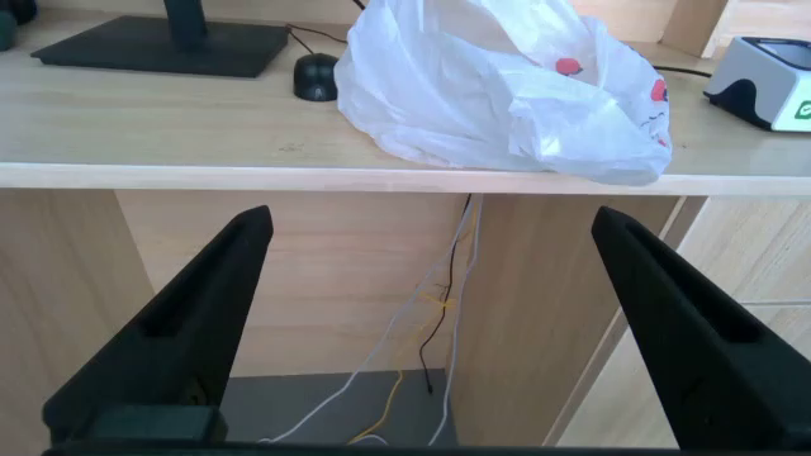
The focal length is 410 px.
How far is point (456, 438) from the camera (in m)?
1.022
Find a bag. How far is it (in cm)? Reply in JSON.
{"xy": [507, 89], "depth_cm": 21.6}
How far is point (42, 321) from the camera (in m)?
0.619
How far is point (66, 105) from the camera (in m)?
0.343
